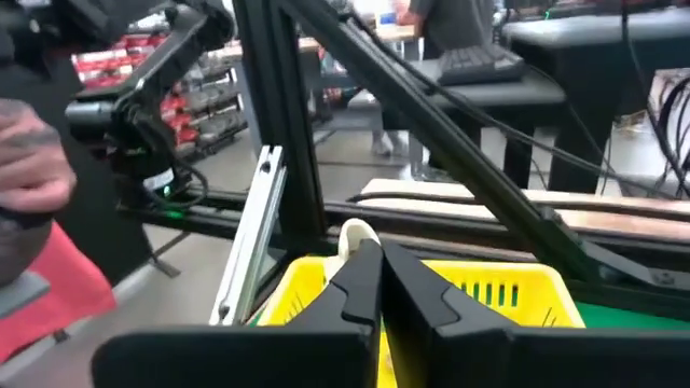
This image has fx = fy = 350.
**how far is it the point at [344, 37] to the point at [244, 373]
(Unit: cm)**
Approx. 22.5 centimeters

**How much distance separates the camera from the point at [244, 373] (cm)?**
Approx. 3.6 centimeters

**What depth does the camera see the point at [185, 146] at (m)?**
Approx. 3.148 meters

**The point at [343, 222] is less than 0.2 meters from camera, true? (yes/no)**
No

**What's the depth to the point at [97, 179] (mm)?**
Approx. 1494 millimeters

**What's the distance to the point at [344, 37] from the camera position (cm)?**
Approx. 22.5 centimeters

